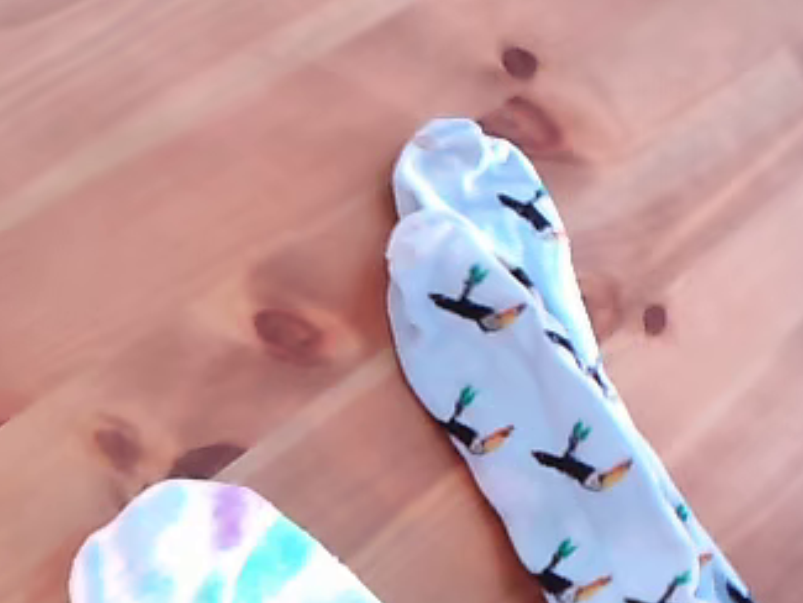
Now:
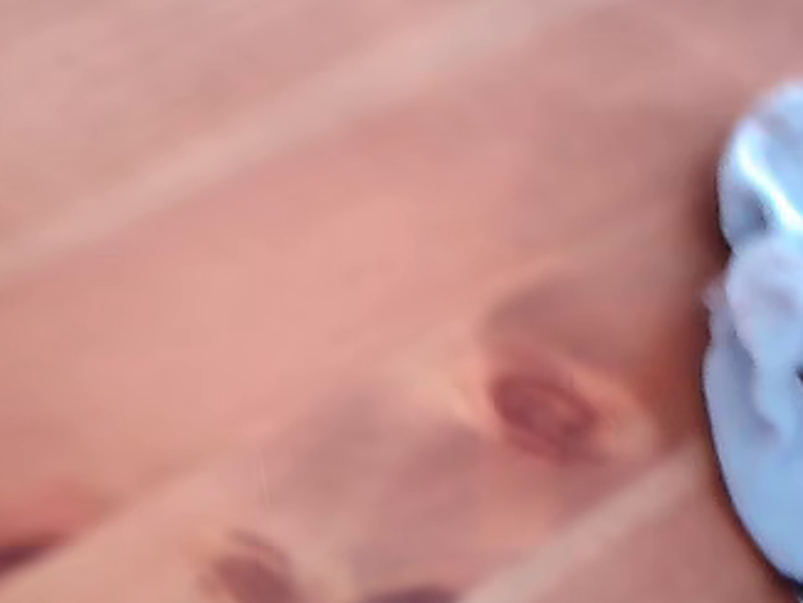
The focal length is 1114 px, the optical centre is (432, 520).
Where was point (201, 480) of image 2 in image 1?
[77, 383]
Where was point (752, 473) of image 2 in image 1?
[418, 365]
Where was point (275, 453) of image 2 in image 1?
[122, 365]
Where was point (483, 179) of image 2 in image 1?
[240, 184]
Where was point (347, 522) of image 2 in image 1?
[170, 405]
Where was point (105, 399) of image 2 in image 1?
[12, 335]
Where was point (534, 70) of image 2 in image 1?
[270, 109]
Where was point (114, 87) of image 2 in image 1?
out of view
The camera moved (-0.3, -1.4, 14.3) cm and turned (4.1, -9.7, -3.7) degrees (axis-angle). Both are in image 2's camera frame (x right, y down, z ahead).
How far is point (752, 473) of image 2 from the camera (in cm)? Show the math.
Match in image 1: (418, 365)
Lens distortion: small
Corrected for the turn = (418, 365) rotated by (-4.1, 9.7, 3.7) degrees = (615, 450)
Shift in x = 615 − 752 = -137 px
Pixels from centre = 615 − 432 = 183 px
Depth = (focal length × move right − pixels from centre × move ahead) ÷ shift = (1114 × (-0.3) − 183 × 14.3) ÷ (-137) = (-334.2 − 2616.9) ÷ (-137) = -2951.1 ÷ (-137) = 21.5 cm
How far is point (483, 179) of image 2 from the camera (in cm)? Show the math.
Match in image 1: (240, 184)
Lens distortion: small
Corrected for the turn = (240, 184) rotated by (-4.1, 9.7, 3.7) degrees = (451, 268)
Shift in y = 268 − 179 = 89 px
Pixels from centre = 268 − 520 = -252 px
Depth = (focal length × move down − pixels from centre × move ahead) ÷ shift = (1114 × (-1.4) − (-252) × 14.3) ÷ 89 = (-1559.6 − (-3603.6)) ÷ 89 = 2044 ÷ 89 = 23.0 cm
